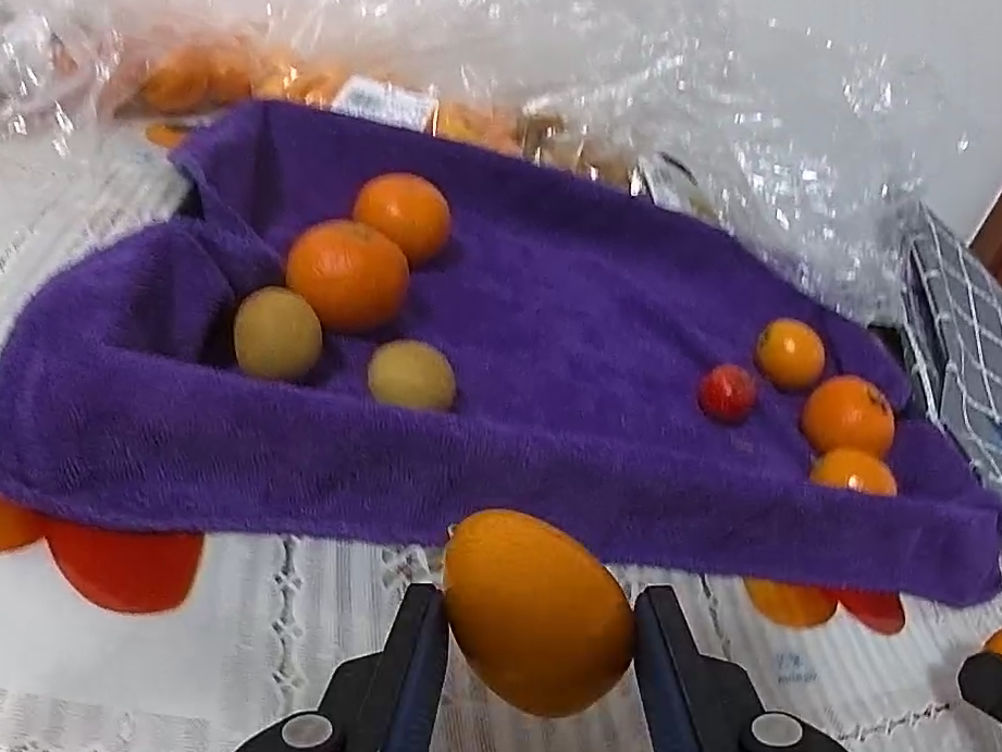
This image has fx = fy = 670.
If the photo is revealed on screen with a downward wipe, which of the small red fruit near [725, 392] or the large orange near [540, 620] shows up first? -> the small red fruit
Of the small red fruit near [725, 392] or the large orange near [540, 620], which one would someone be wrong to call the one on the left in this photo? -> the small red fruit
If I want to set a napkin beside the small red fruit near [725, 392] on the side away from the large orange near [540, 620], which side of the small red fruit near [725, 392] is that in the image, right or left? -> right
